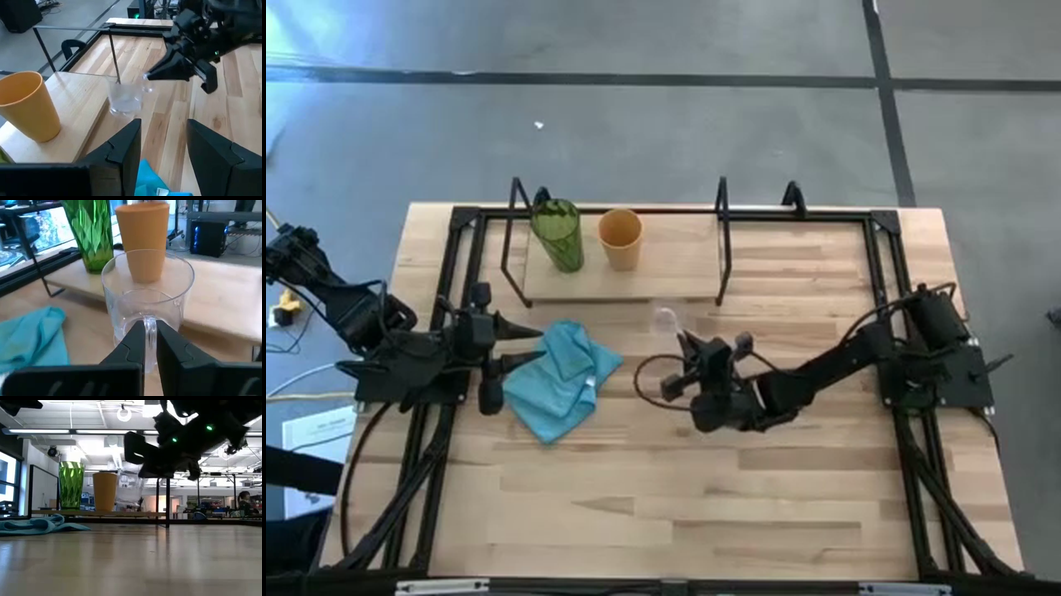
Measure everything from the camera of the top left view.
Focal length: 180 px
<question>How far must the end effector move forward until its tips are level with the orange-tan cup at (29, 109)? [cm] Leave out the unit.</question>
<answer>16.4</answer>
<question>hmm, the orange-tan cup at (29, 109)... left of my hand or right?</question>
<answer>left</answer>
